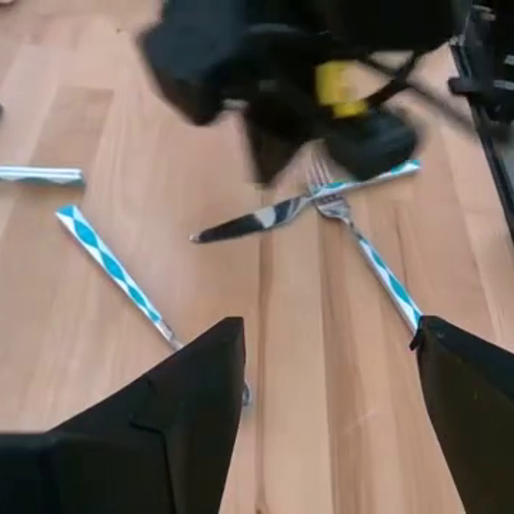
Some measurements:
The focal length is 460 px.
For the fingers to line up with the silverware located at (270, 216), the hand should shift 3 cm left.
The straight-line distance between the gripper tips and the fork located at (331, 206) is 29 cm.
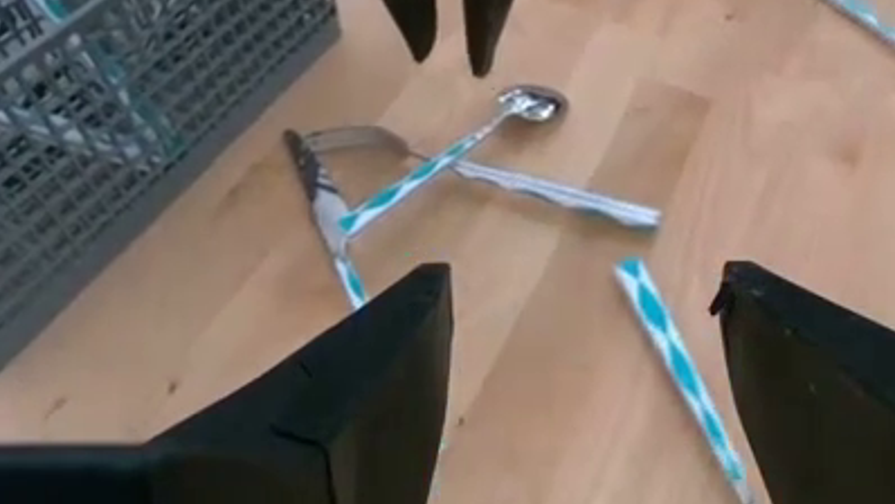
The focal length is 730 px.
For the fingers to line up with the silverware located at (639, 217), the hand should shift 5 cm right.
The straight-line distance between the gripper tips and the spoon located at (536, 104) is 35 cm.
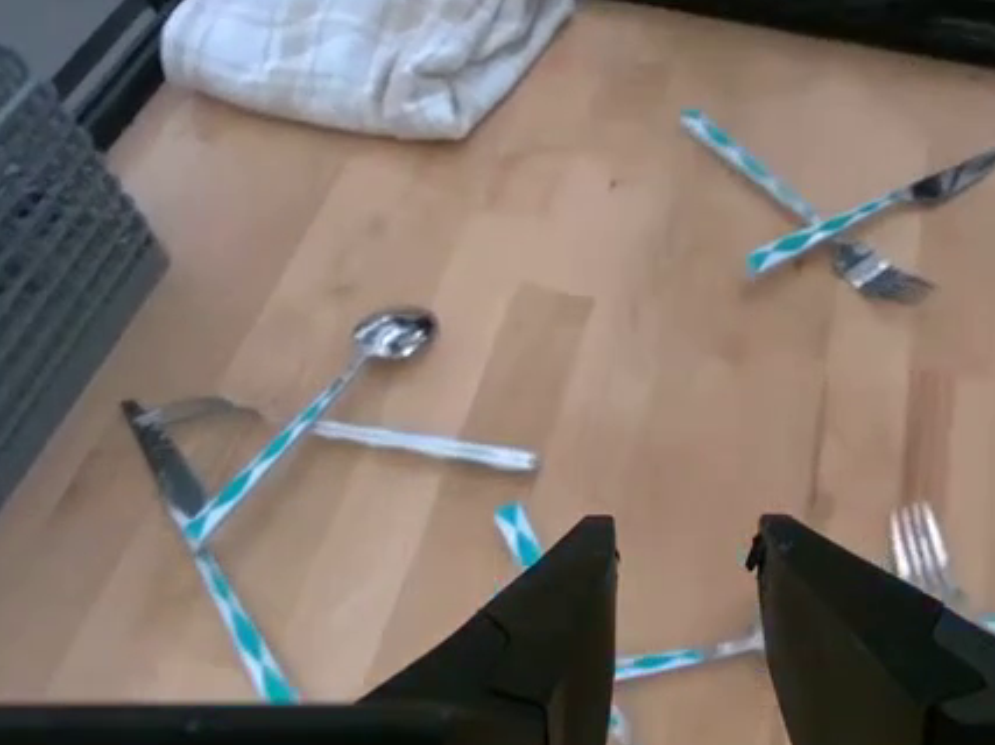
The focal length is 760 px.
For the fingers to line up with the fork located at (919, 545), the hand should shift 15 cm right.
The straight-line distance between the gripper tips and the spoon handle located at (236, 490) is 32 cm.
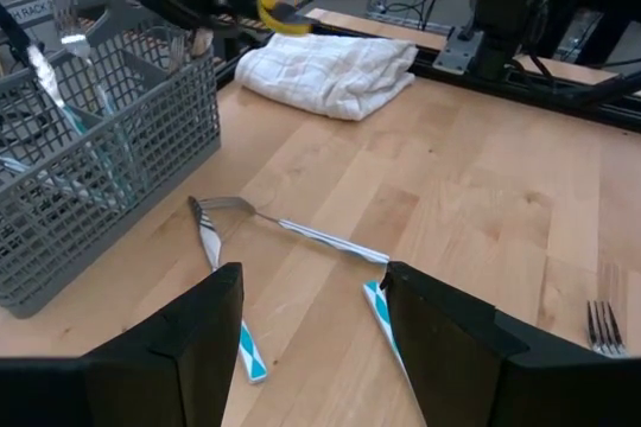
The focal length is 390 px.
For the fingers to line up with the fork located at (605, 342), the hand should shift 27 cm right.
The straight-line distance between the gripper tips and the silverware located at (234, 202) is 34 cm.
